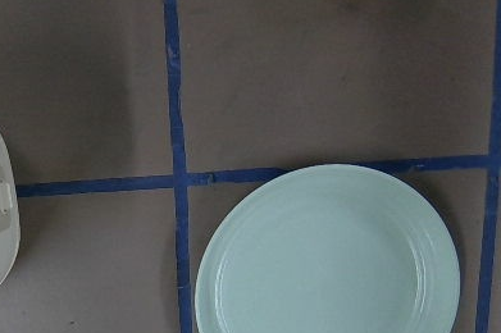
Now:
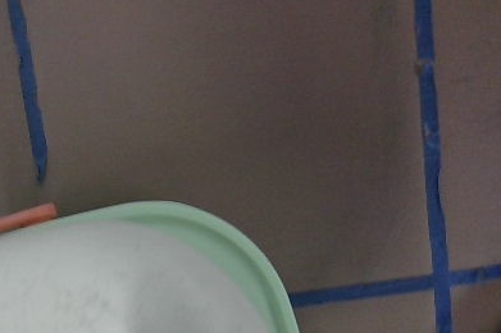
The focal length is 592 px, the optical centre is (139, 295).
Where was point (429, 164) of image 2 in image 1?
[171, 80]
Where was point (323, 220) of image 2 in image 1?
[85, 122]
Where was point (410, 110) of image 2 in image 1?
[156, 33]
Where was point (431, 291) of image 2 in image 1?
[171, 189]
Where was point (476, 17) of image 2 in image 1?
out of view
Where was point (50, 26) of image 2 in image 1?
out of view
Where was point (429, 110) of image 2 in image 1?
[172, 34]
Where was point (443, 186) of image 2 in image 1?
[182, 100]
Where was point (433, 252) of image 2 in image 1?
[174, 156]
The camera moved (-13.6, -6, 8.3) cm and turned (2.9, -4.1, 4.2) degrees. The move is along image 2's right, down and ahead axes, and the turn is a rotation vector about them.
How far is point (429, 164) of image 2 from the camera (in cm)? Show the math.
In image 1: (171, 80)
Lens distortion: small
Without the rotation = (171, 80) rotated by (-2.9, 4.1, -4.2) degrees = (198, 109)
Disparity in x = 198 - 429 = -231 px
Pixels from centre = 198 - 139 = 59 px
Depth = (focal length × move right - pixels from centre × move ahead) / disparity = (592 × (-13.6) - 59 × 8.3) / (-231) = (-8051.2 - 489.7) / (-231) = -8540.9 / (-231) = 37.0 cm
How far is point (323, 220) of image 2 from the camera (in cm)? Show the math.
In image 1: (85, 122)
Lens distortion: small
Without the rotation = (85, 122) rotated by (-2.9, 4.1, -4.2) degrees = (117, 158)
Disparity in x = 117 - 323 = -206 px
Pixels from centre = 117 - 139 = -22 px
Depth = (focal length × move right - pixels from centre × move ahead) / disparity = (592 × (-13.6) - (-22) × 8.3) / (-206) = (-8051.2 - (-182.6)) / (-206) = -7868.6 / (-206) = 38.2 cm
